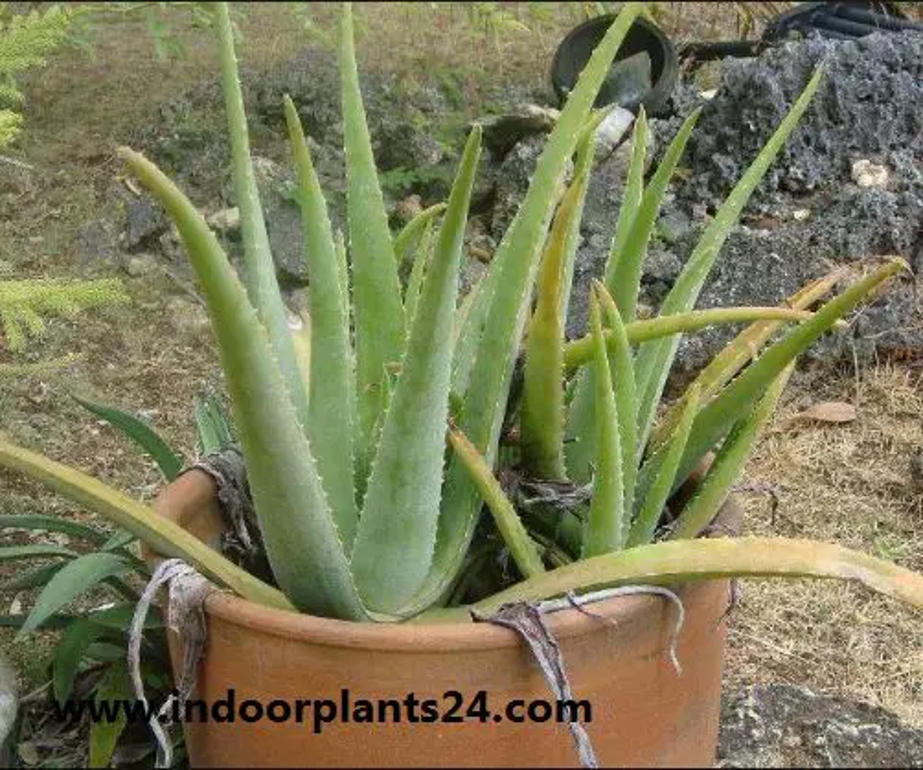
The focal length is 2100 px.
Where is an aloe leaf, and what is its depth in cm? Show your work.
Pixel: (414, 427)
Edge pixels: (381, 611), (477, 129)
Size in pixels = √((477 - 381)² + (611 - 129)²) = 491 px
True size ≈ 29.1 cm
Distance = focal length × true size / size in pixels = 2100 × 29.1 / 491 = 124.5 cm
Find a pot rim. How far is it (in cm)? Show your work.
Pixel: (405, 634)
Edge pixels: (146, 557), (670, 618)
Size in pixels = √((670 - 146)² + (618 - 557)²) = 528 px
True size ≈ 30.9 cm
Distance = focal length × true size / size in pixels = 2100 × 30.9 / 528 = 122.9 cm
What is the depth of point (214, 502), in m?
1.403
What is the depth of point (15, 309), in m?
1.754
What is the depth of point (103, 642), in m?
1.635
